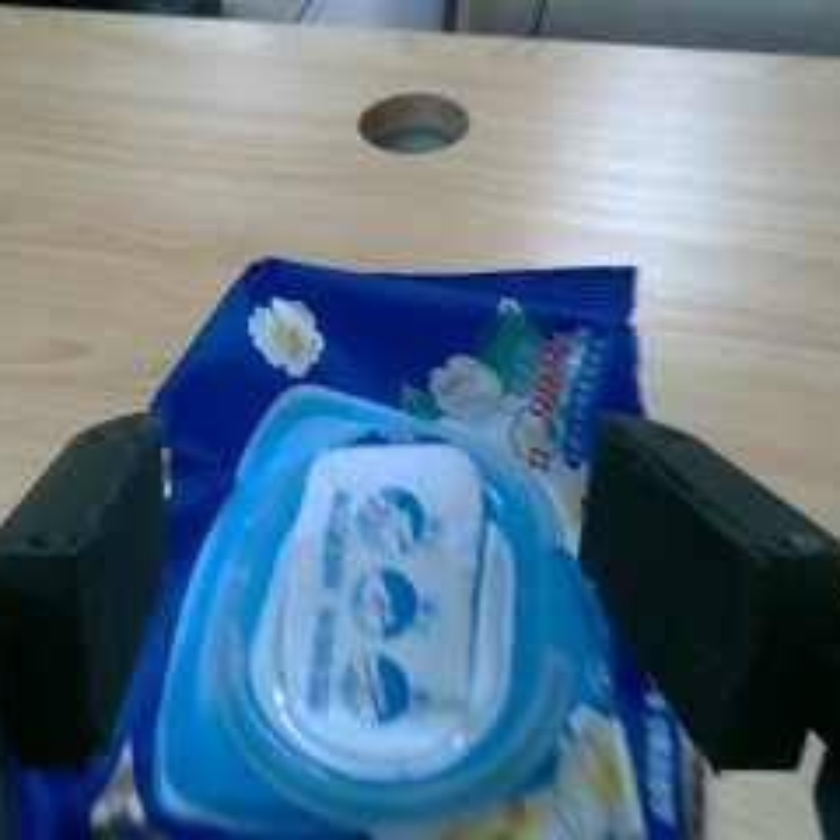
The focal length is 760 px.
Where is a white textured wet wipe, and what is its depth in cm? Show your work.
Location: (379, 554)
Opposite edges: (359, 771), (384, 446)
Apparent span = sqrt((384 - 359)^2 + (771 - 446)^2) = 326 px
Physical span: about 7.5 cm
Depth = focal length * physical span / apparent span = 760 * 7.5 / 326 = 17.5 cm
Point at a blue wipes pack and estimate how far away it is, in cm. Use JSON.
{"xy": [390, 687], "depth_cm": 15.8}
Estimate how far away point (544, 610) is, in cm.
16.4
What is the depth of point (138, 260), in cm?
29.8
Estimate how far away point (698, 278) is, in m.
0.266
